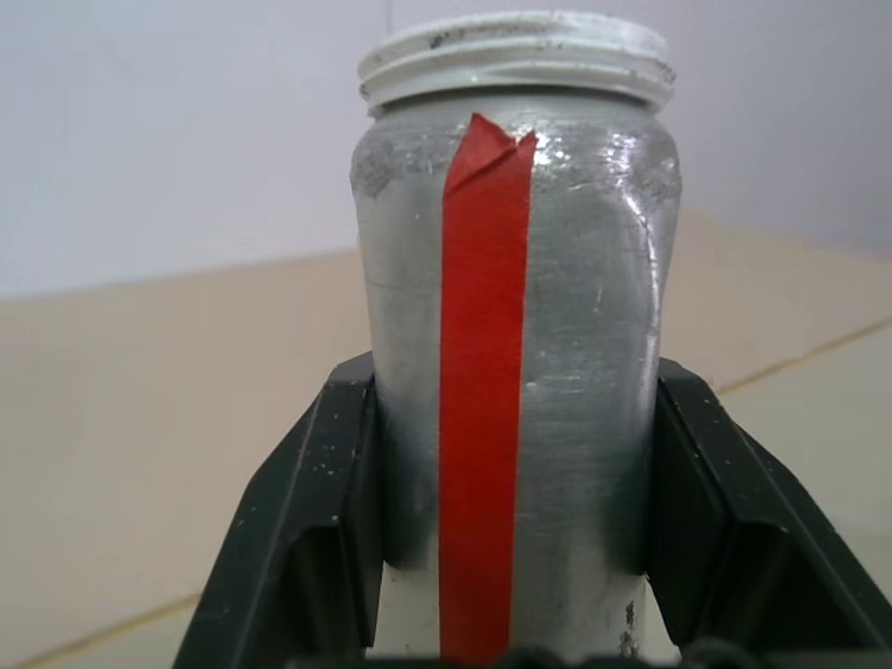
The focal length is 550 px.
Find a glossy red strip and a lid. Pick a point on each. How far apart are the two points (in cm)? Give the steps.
Glossy red strip: at (491, 173), depth ≈ 5.9 cm
Lid: at (574, 49), depth ≈ 5.9 cm
Offset across the image ≈ 1.7 cm
Depth offset = 5.9 − 5.9 = 0.0 cm
Total distance = √(offset across the image² + depth offset²) = √(1.7² + 0.0²) = 1.7 cm
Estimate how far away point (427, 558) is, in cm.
7.1
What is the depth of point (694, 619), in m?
0.06
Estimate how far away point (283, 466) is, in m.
0.06
